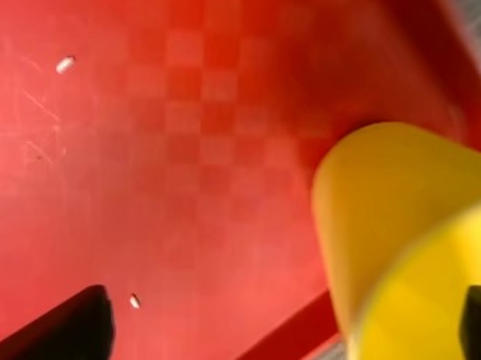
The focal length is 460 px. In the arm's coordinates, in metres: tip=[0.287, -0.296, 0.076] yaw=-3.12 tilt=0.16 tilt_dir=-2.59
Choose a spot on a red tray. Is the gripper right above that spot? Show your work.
Red tray: pixel (248, 14)
Where the gripper would land: (257, 155)
Error right in the image: about -0.002 m
Error up in the image: about 0.052 m
Image right, in the arm's axes = (cos(yaw), sin(yaw)) = (cos(-3.12), sin(-3.12)) = (-1.000, -0.022)
Image up, in the arm's axes = (-sin(yaw), cos(yaw)) = (0.022, -1.000)
Move = error right * image right + error up * image up = -0.002 * (-1.000, -0.022) + 0.052 * (0.022, -1.000) = (0.003, -0.052) m
New position = tip + move = (0.287, -0.296) + (0.003, -0.052) = (0.290, -0.348) m
Length of the move = sqrt(0.003^2 + (-0.052)^2) = 0.052 m
Lined up (within 0.02 m)? 0.052 >= 0.02, so no
